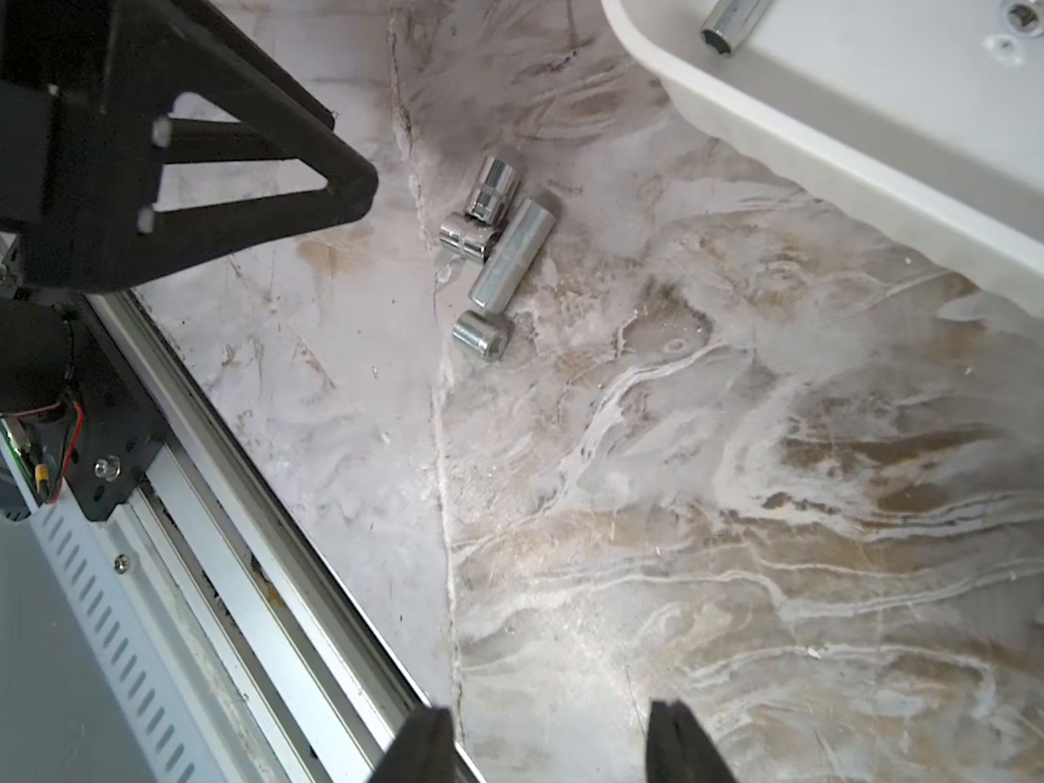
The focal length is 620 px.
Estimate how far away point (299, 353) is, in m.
0.32
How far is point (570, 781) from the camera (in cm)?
24.2
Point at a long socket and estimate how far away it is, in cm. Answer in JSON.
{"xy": [519, 244], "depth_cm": 26.5}
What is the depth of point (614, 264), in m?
0.26
